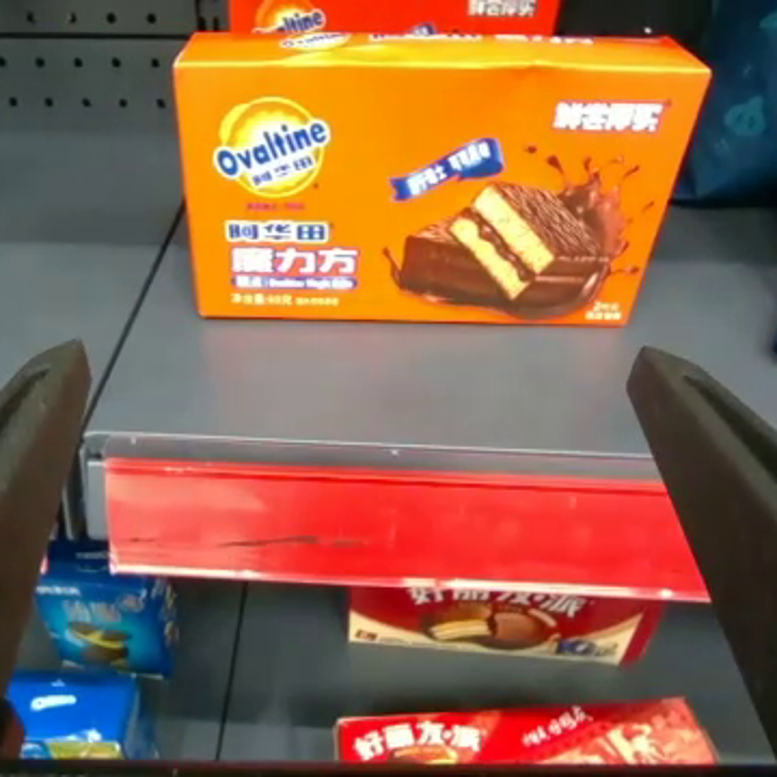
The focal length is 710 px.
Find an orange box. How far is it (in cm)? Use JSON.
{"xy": [430, 173], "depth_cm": 26.1}
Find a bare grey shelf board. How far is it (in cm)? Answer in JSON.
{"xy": [314, 678], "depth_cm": 62.8}
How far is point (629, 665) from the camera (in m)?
0.636
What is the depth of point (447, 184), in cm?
26.4
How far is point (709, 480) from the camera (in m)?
0.100
